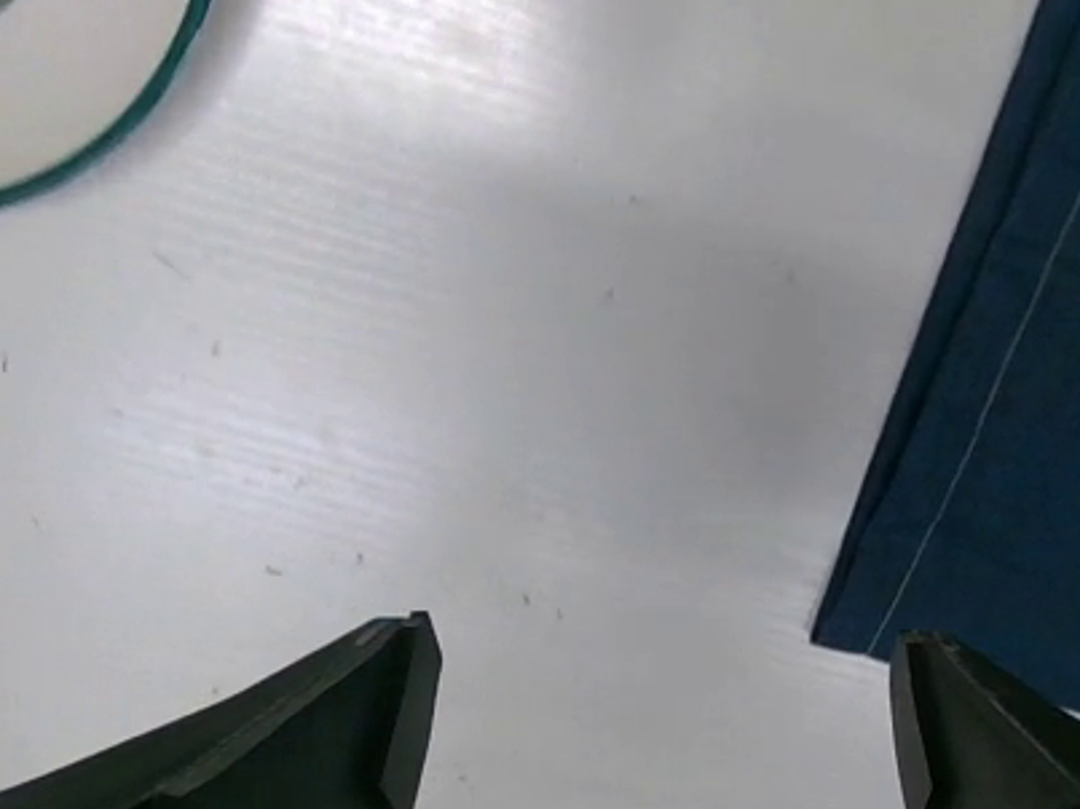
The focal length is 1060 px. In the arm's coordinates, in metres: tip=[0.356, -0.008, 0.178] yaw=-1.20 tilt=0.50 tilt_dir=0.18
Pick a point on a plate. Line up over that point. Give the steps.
Plate: pixel (4, 41)
Spot straight below the gripper: (622, 372)
Gap right in the image ~ -0.147 m
Gap up in the image ~ 0.085 m
Image right, in the arm's axes = (cos(yaw), sin(yaw)) = (cos(-1.20), sin(-1.20)) = (0.362, -0.932)
Image up, in the arm's axes = (-sin(yaw), cos(yaw)) = (0.932, 0.362)
Move = gap right * image right + gap up * image up = -0.147 * (0.362, -0.932) + 0.085 * (0.932, 0.362) = (0.026, 0.168) m
Goal = tip + move = (0.356, -0.008) + (0.026, 0.168) = (0.382, 0.160) m
Distance to move = sqrt(0.026**2 + 0.168**2) = 0.170 m
Lined up to begin with (within 0.02 m)? 0.170 >= 0.02, so no
